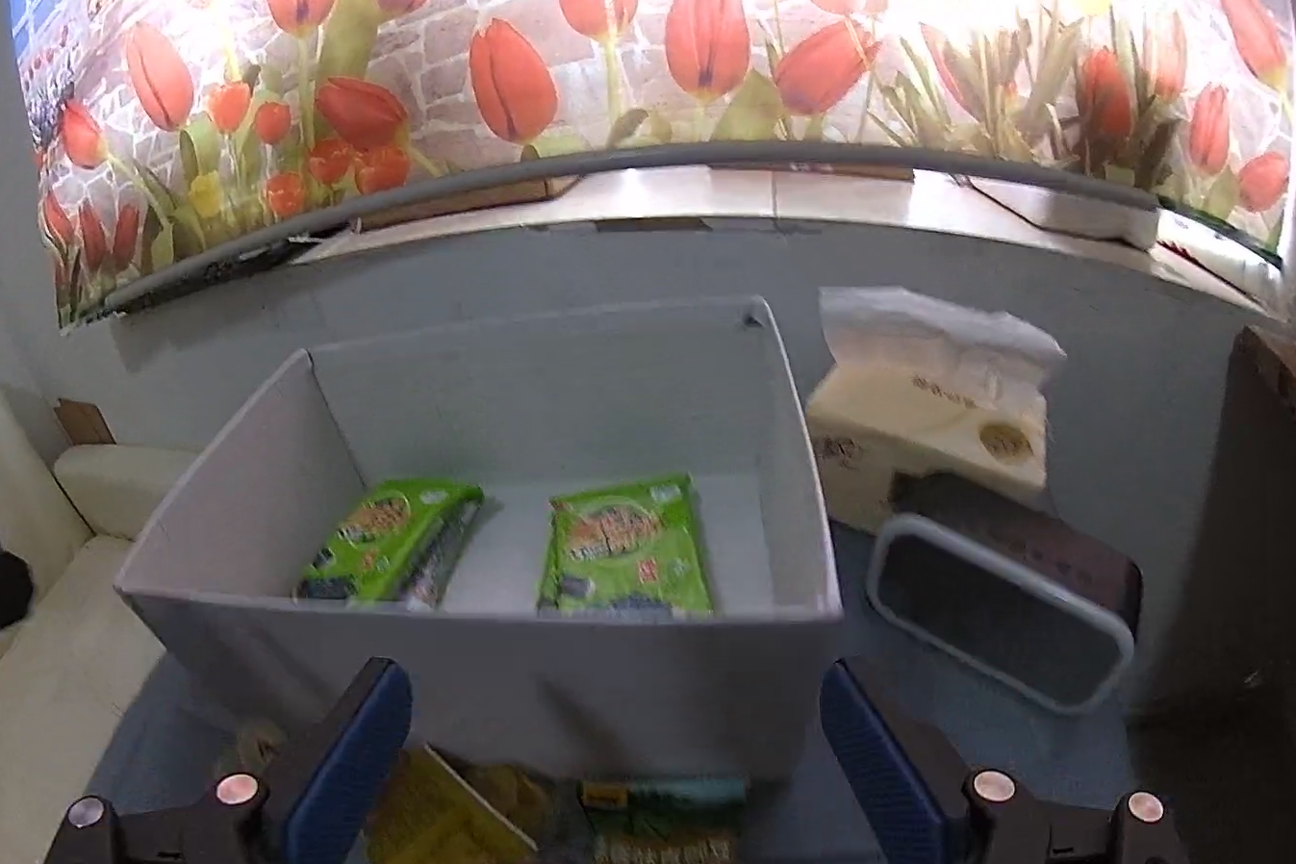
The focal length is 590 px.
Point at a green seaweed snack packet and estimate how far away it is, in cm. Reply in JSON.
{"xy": [622, 546], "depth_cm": 29.3}
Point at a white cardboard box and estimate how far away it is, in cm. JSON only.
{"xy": [543, 407], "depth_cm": 35.1}
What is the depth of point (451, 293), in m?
0.501
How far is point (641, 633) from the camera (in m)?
0.159
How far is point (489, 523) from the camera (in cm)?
36.2
